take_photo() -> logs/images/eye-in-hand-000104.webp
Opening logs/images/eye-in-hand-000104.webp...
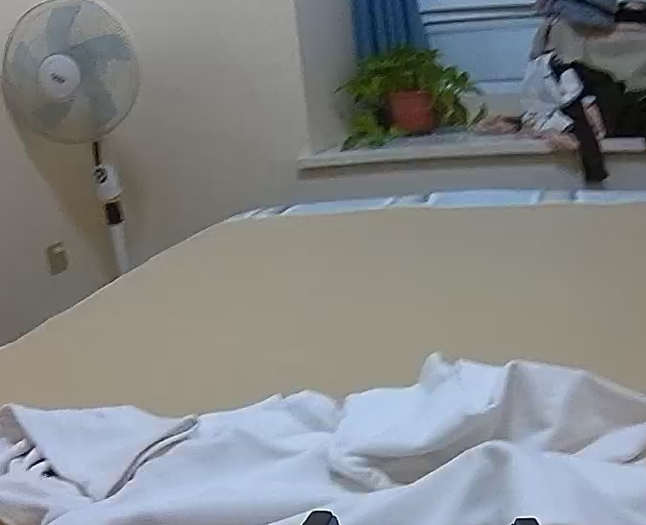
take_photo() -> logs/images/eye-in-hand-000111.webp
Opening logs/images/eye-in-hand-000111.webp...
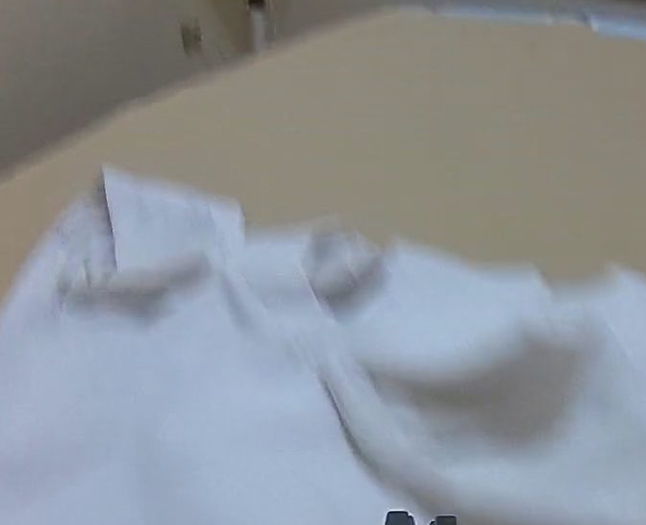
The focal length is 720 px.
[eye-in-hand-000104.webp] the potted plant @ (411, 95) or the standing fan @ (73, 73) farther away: potted plant
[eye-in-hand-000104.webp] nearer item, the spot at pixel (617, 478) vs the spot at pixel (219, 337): spot at pixel (617, 478)
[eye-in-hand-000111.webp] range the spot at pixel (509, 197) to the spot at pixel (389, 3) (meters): 1.6
